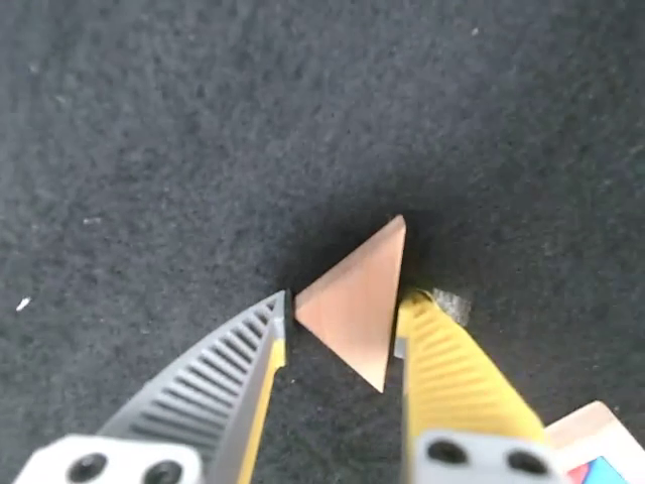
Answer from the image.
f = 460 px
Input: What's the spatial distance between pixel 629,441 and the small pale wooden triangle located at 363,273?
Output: 9.5 cm
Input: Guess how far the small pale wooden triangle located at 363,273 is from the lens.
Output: 10.3 cm
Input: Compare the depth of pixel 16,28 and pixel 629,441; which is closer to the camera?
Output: pixel 16,28
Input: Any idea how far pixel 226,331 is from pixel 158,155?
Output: 4.1 cm
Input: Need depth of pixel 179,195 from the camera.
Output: 9.7 cm
